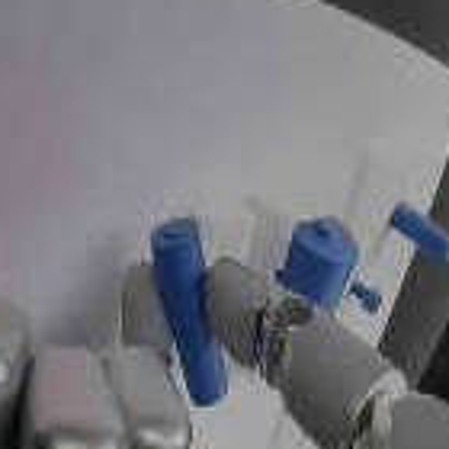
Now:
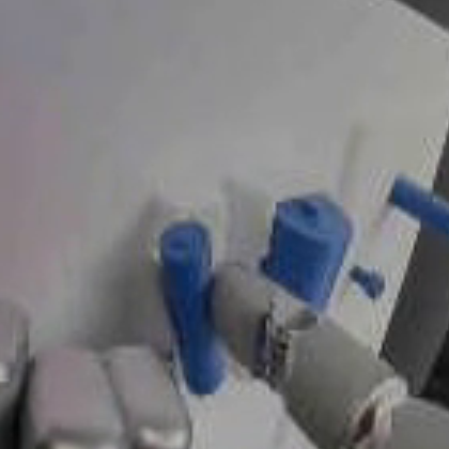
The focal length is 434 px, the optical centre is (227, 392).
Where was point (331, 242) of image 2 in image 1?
[341, 261]
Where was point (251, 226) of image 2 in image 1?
[272, 241]
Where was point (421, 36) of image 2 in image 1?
[425, 74]
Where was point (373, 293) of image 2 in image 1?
[371, 307]
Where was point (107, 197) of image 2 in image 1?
[149, 206]
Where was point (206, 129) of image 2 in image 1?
[236, 153]
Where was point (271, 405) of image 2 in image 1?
[269, 402]
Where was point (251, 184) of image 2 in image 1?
[274, 205]
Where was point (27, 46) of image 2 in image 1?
[96, 69]
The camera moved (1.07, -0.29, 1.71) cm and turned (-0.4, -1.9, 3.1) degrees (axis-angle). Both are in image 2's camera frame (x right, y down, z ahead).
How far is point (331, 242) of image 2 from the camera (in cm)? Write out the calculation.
In image 1: (341, 261)
Lens distortion: too large to triangulate
Depth by eye ≈ 13.9 cm
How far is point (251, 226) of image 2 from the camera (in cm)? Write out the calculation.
In image 1: (272, 241)
Lens distortion: too large to triangulate
Depth by eye ≈ 16.5 cm
